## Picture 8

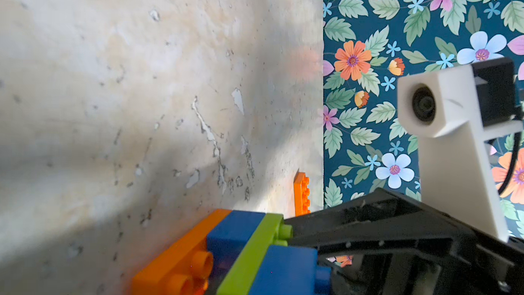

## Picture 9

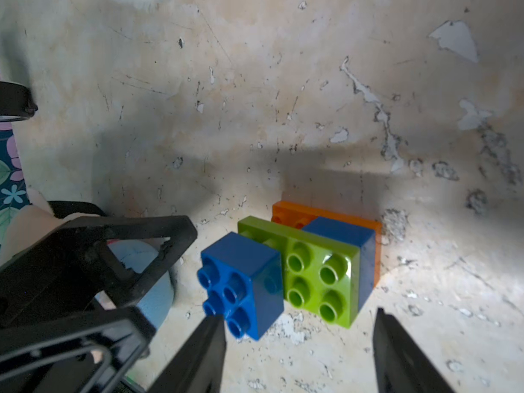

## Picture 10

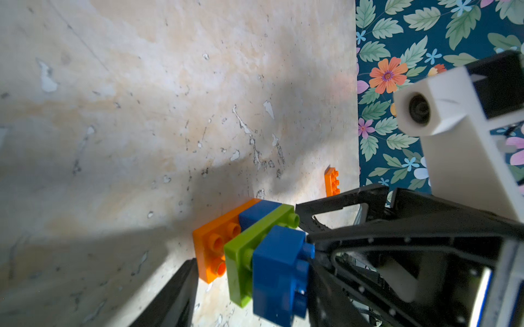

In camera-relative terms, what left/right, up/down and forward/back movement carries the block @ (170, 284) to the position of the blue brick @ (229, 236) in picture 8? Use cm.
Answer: right 1.6 cm, up 0.9 cm, forward 2.0 cm
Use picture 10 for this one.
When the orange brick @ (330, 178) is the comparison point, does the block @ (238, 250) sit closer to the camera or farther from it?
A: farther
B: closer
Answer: B
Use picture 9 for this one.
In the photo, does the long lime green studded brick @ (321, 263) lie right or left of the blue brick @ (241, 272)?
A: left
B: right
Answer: B
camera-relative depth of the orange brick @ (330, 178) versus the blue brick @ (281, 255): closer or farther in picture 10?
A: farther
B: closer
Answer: A
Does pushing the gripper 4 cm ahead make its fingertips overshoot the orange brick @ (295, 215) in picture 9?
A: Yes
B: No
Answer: B
